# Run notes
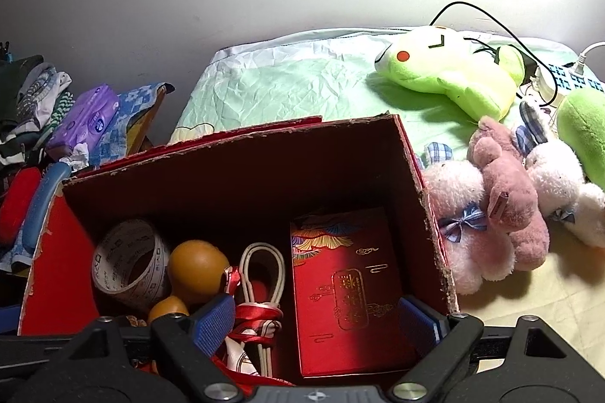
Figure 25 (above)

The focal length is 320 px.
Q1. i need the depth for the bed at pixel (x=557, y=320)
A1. Around 22.8 cm.

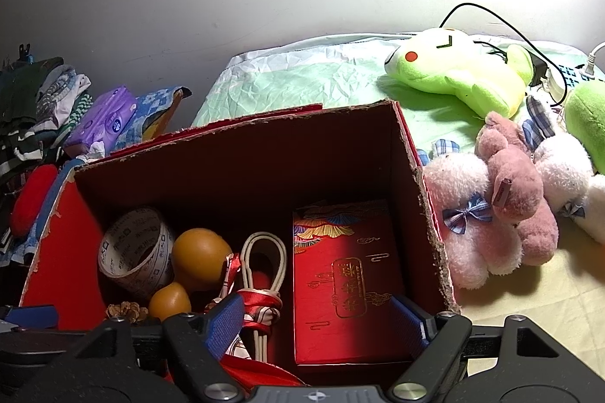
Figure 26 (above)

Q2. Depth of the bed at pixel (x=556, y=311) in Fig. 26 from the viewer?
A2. Around 21.8 cm.

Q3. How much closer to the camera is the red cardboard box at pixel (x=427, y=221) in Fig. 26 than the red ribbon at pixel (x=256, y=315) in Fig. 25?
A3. 7.8 cm.

